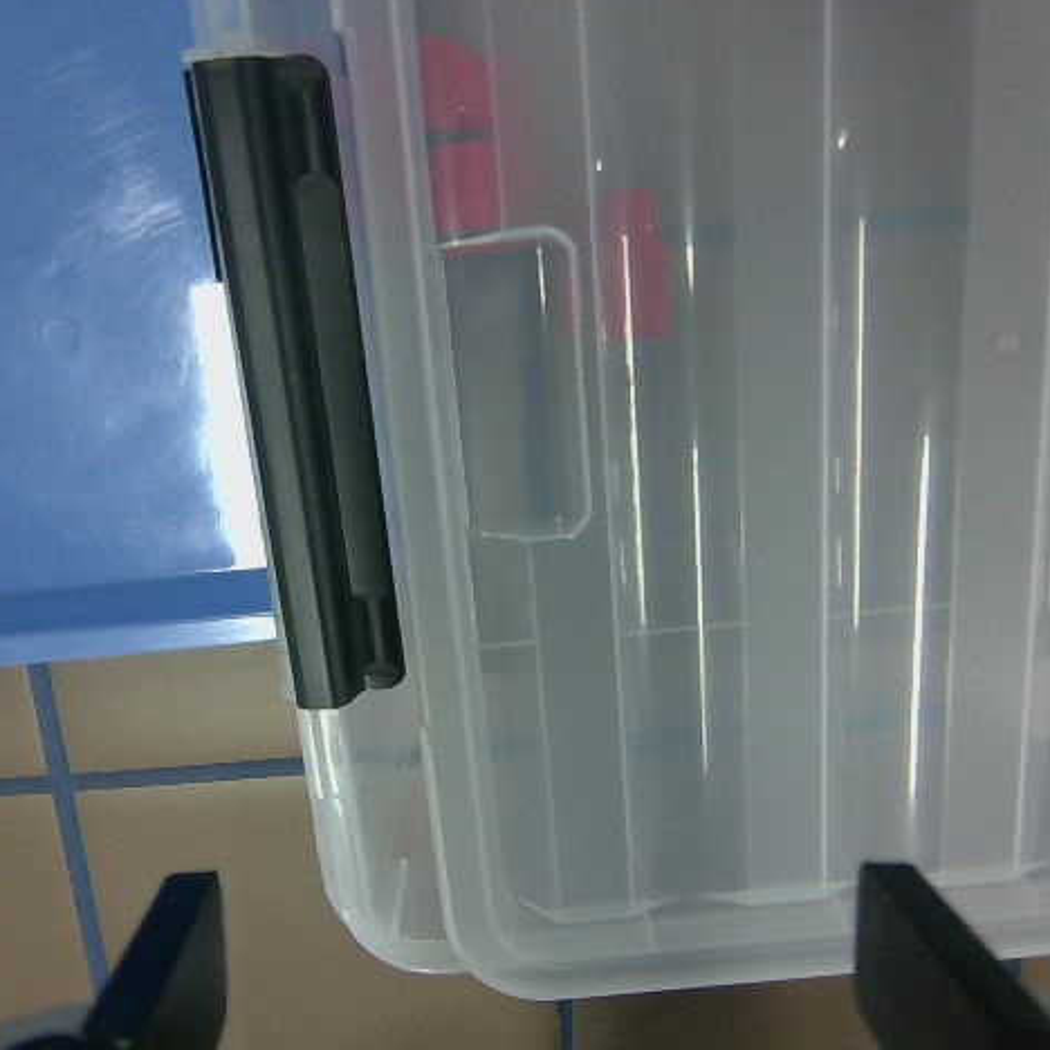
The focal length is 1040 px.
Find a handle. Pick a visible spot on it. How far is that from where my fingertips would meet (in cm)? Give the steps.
Where the fingertips would meet: at (533, 888), depth: about 16.0 cm
Handle: at (270, 158), depth: about 25.8 cm
Ahead = object depth - fingertip depth = 25.8 - 16.0 = 9.8 cm
Right of the fingertips: about -5.7 cm
Down from the fingertips: about -14.6 cm
Distance = sqrt(ahead^2 + right^2 + down^2) = sqrt(9.8^2 + (-5.7)^2 + (-14.6)^2) = 18.5 cm
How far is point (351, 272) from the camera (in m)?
0.27
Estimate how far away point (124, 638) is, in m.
0.45
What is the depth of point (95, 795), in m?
0.51
